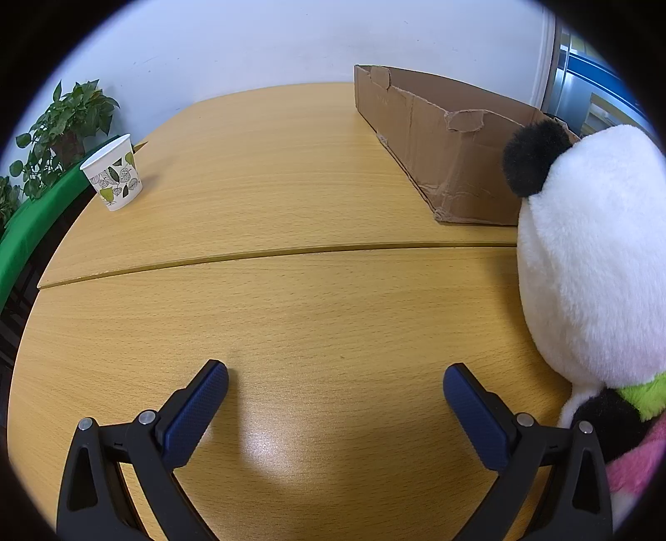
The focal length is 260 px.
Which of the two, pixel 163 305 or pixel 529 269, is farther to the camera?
pixel 163 305

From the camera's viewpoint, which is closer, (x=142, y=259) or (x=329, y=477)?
(x=329, y=477)

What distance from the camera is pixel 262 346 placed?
0.127 metres

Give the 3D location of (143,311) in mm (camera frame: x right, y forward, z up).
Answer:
(-128, 137, -15)

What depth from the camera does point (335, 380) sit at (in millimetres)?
117

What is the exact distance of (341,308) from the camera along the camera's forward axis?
5.53 inches

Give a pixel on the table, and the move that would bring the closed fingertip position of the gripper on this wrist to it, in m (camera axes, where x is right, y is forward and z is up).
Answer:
(291, 175), offset (-0.040, 0.094, 0.142)

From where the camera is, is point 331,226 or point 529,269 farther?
point 331,226

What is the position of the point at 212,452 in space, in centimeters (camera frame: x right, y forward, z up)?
(-5.7, 9.3, -7.7)

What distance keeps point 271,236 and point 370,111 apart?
26.7cm

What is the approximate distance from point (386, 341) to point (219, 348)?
0.291ft

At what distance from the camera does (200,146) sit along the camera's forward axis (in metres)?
0.296

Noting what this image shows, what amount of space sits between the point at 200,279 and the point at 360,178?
16.2 centimetres

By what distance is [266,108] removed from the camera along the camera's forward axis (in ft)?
1.332

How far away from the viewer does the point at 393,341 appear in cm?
12.9

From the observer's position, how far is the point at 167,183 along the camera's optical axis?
0.766 feet

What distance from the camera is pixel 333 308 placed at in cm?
14.0

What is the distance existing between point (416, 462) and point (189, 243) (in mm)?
203
